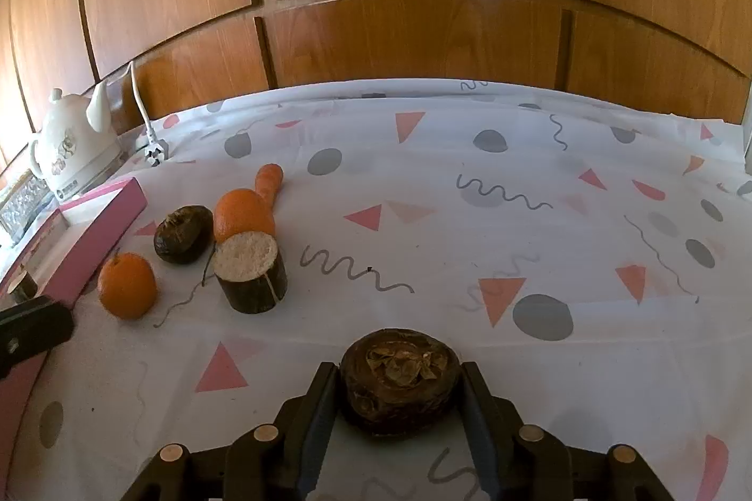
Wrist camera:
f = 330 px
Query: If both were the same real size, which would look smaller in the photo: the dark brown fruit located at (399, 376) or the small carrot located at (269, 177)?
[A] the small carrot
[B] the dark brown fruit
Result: [A]
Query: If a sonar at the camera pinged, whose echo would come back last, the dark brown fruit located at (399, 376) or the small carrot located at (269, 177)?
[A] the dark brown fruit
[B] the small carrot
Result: [B]
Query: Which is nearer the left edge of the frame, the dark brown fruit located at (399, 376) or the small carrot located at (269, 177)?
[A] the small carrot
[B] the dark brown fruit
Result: [A]
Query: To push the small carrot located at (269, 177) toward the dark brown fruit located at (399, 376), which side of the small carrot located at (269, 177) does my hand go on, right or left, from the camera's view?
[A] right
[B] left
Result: [B]
